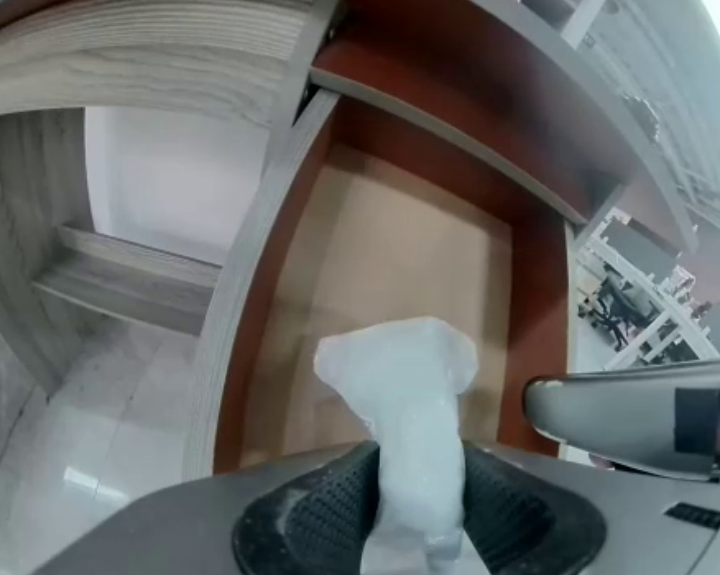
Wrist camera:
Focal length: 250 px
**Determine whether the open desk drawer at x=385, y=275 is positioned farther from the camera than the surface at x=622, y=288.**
No

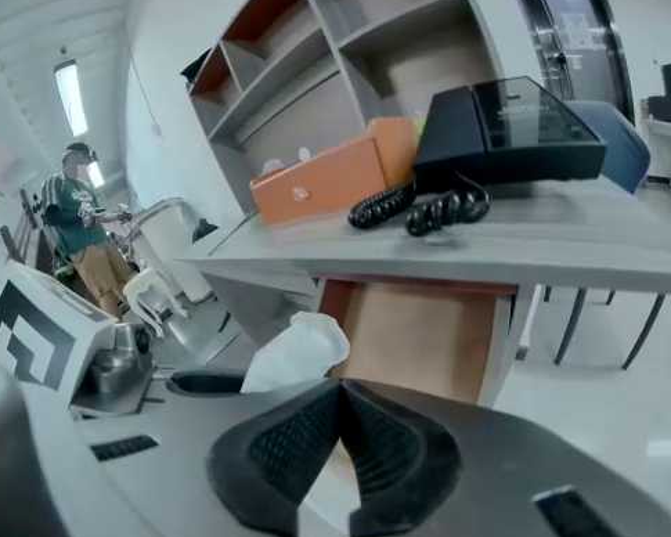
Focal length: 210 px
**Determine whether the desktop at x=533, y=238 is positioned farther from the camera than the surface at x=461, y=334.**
No

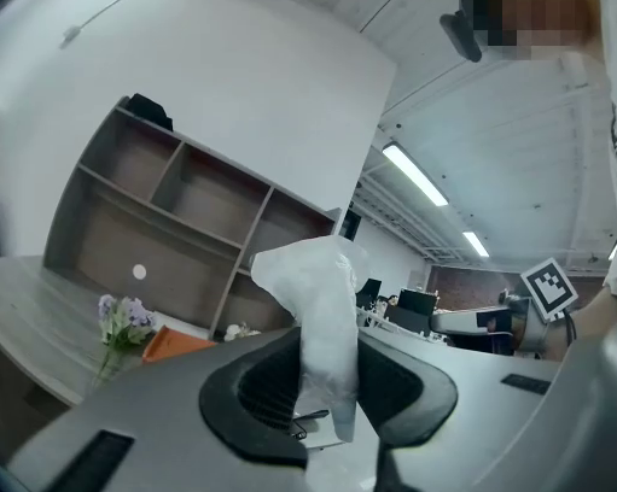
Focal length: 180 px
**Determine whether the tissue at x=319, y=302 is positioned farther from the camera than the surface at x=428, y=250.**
No

